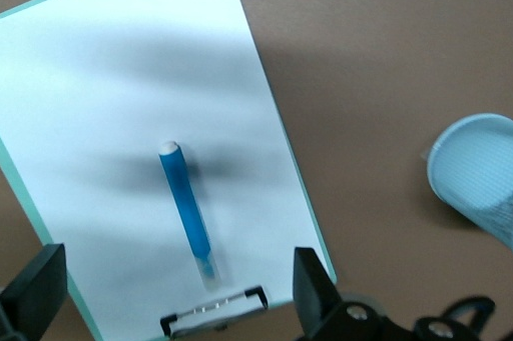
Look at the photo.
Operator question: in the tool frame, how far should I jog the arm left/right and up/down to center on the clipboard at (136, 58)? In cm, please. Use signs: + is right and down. [-4.2, -8.7]
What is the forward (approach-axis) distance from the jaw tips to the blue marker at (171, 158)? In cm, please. 13.3
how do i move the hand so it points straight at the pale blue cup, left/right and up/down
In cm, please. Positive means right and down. [22.5, -0.6]
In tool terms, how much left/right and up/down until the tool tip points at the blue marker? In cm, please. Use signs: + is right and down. [-1.6, -1.2]
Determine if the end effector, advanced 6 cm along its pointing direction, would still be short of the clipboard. Yes.
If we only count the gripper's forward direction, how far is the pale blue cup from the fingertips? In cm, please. 14.0
